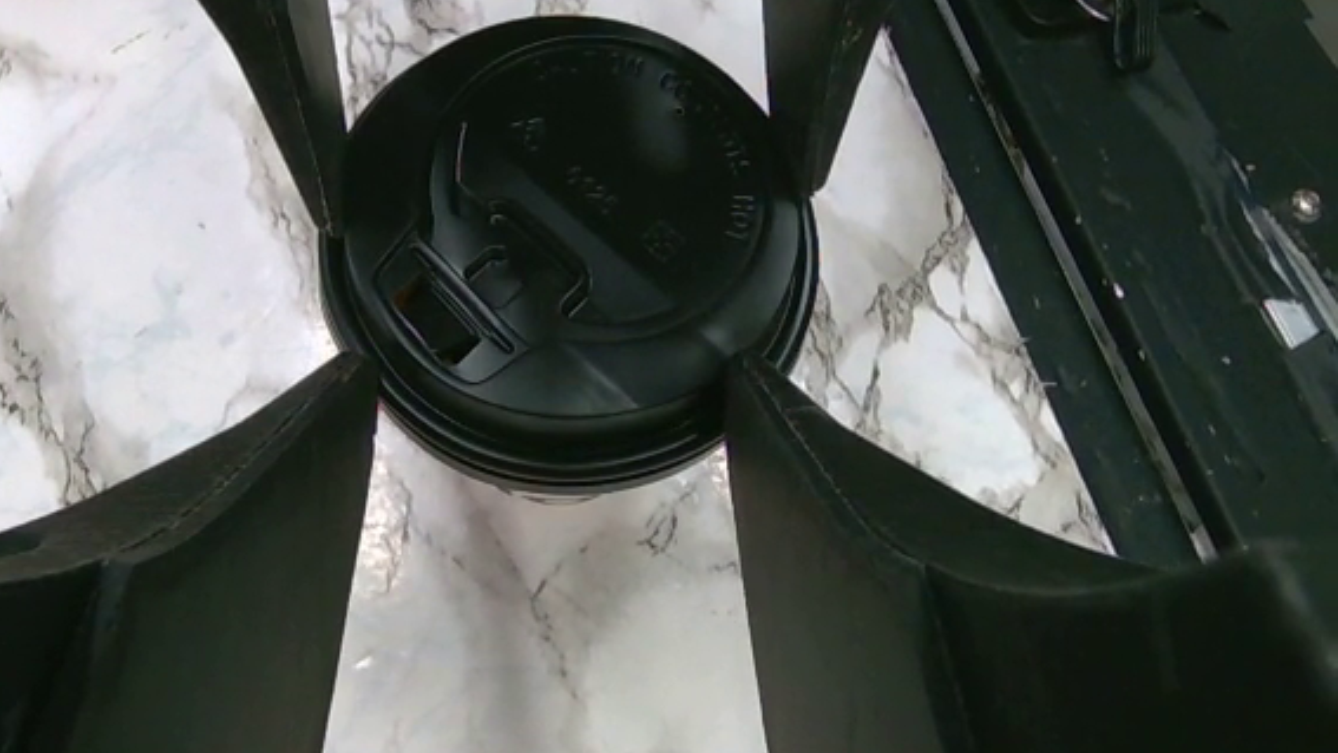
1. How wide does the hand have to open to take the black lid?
81 millimetres.
